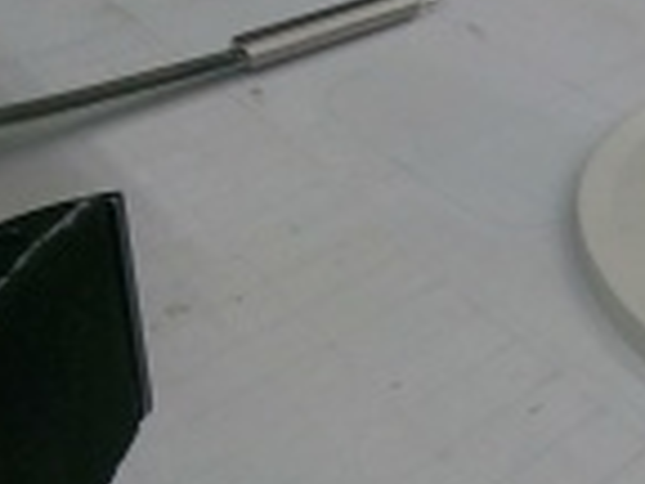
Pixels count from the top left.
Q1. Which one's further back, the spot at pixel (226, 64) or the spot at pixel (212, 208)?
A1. The spot at pixel (226, 64) lies farther out.

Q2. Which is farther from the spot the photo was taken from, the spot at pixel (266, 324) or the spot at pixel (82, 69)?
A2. The spot at pixel (82, 69).

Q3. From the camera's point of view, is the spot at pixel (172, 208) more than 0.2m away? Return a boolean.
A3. true

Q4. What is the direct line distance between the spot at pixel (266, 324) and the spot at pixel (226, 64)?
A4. approx 0.171m

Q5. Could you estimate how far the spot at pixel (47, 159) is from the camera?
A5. It's about 0.428m away.

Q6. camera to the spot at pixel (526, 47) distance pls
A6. Roughly 0.472m.

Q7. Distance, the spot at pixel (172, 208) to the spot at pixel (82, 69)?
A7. Estimated: 0.131m.

